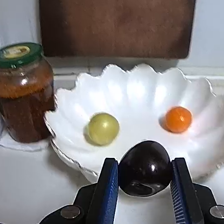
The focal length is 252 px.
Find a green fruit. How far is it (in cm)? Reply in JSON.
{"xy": [102, 129], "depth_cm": 34.4}
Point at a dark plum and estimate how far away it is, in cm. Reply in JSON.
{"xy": [145, 168], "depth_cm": 10.9}
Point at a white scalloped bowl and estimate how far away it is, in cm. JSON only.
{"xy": [207, 93], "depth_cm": 42.6}
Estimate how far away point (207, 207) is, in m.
0.083
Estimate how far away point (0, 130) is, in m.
0.370
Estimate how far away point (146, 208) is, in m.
0.293
